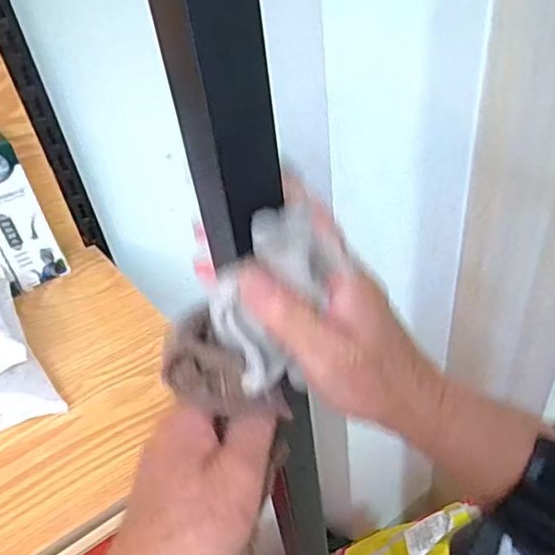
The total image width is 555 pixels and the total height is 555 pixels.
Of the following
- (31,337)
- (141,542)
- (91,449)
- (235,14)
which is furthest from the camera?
(31,337)

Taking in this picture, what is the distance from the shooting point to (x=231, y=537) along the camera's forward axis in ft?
0.877

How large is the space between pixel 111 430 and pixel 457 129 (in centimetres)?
58.9

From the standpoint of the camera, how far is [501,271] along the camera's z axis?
865 mm

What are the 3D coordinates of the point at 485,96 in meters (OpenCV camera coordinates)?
(0.270, -0.229, 0.757)

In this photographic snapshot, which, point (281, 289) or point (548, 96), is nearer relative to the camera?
point (281, 289)

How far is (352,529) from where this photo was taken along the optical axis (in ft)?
4.181

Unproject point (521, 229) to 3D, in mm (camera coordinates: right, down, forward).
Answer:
(346, -67, 803)

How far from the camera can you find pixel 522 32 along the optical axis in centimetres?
68.4

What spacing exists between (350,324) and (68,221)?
38.3cm

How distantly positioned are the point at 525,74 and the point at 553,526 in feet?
1.899

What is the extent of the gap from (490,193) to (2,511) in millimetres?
695

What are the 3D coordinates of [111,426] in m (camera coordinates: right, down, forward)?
(-0.114, 0.107, 0.427)

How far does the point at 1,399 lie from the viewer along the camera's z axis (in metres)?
0.434

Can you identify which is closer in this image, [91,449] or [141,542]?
[141,542]

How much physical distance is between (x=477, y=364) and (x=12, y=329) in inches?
29.15

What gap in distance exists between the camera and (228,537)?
0.874 ft

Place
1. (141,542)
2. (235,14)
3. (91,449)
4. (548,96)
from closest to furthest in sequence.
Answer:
(235,14) < (141,542) < (91,449) < (548,96)

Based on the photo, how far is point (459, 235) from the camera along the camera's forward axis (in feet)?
2.931

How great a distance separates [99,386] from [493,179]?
1.954 ft

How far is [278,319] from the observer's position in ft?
0.940

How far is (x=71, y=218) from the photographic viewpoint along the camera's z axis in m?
0.593
